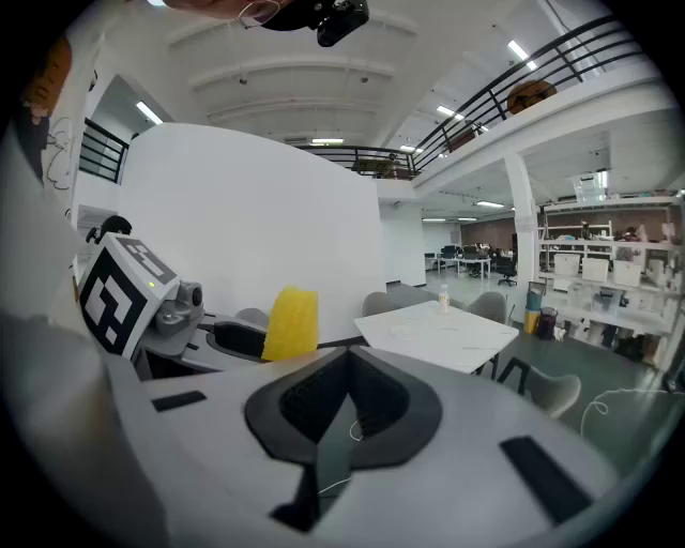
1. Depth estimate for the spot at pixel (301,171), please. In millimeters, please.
I'd estimate 1581mm.
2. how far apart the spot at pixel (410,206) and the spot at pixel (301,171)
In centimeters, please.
Somewhere around 431cm.
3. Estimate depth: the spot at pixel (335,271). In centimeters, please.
It's roughly 179cm from the lens.
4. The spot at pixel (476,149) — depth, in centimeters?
Depth: 166cm.
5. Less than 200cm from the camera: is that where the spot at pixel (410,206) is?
No
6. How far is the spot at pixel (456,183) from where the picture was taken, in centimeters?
Maybe 258cm.
